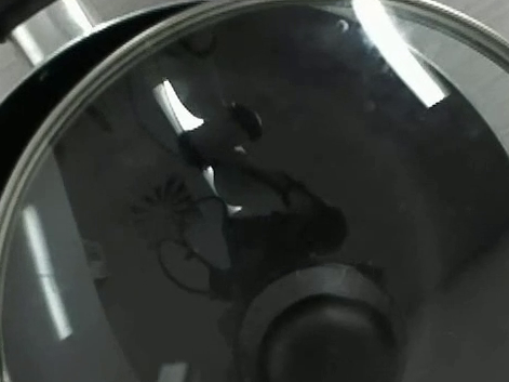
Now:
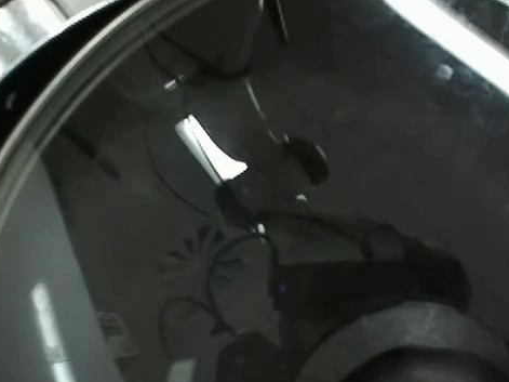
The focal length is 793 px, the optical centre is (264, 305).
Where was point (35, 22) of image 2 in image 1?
[72, 19]
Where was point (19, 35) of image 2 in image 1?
[55, 26]
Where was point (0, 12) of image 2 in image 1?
[45, 9]
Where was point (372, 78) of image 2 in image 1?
[318, 97]
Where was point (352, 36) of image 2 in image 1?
[307, 65]
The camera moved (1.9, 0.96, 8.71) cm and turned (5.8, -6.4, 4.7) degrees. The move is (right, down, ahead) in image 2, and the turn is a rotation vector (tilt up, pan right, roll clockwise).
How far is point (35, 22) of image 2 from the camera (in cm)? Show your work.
Match in image 1: (72, 19)
Lens distortion: small
With the camera's turn undone = (72, 19) rotated by (-5.8, 6.4, -4.7) degrees = (150, 124)
Shift in x = 150 − 35 = 115 px
Pixels from centre = 150 − 264 = -114 px
Depth = (focal length × move right − pixels from centre × move ahead) ÷ shift = (793 × 1.9 − (-114) × 8.71) ÷ 115 = (1506.7 − (-992.94)) ÷ 115 = 2499.64 ÷ 115 = 21.7 cm
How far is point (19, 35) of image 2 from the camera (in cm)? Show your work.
Match in image 1: (55, 26)
Lens distortion: small
With the camera's turn undone = (55, 26) rotated by (-5.8, 6.4, -4.7) degrees = (134, 132)
Shift in x = 134 − 19 = 115 px
Pixels from centre = 134 − 264 = -130 px
Depth = (focal length × move right − pixels from centre × move ahead) ÷ shift = (793 × 1.9 − (-130) × 8.71) ÷ 115 = (1506.7 − (-1132.3)) ÷ 115 = 2639 ÷ 115 = 22.9 cm
